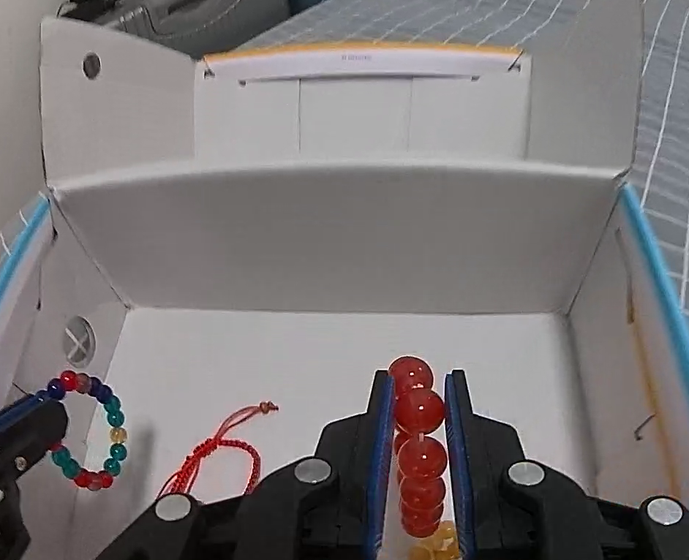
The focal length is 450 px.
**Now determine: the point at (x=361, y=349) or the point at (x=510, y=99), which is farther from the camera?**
The point at (x=510, y=99)

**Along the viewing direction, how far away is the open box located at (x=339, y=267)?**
10.6 inches

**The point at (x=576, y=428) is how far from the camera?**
9.1 inches

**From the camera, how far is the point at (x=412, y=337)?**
11.3 inches

